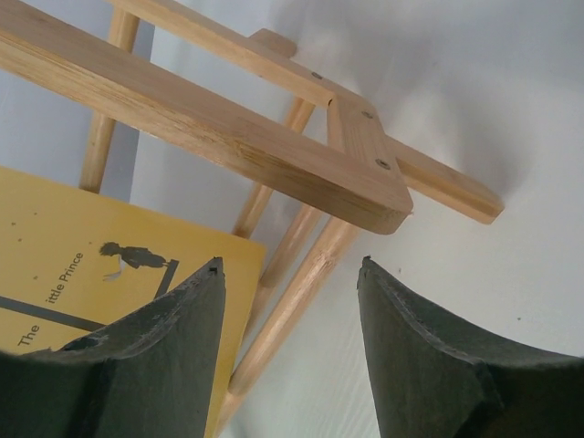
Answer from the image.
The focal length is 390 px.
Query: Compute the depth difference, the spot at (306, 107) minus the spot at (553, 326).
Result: The spot at (306, 107) is farther by 5.3 cm.
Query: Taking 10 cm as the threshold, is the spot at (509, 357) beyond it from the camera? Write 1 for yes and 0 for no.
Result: 0
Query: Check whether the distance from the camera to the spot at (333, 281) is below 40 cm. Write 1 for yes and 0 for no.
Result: 1
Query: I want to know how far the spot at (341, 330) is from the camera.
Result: Close to 29.2 cm.
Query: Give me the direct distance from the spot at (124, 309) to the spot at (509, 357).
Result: Roughly 22.6 cm.
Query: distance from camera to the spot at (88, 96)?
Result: It's about 11.4 cm away.
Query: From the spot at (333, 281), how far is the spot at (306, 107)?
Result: About 12.7 cm, straight-line.
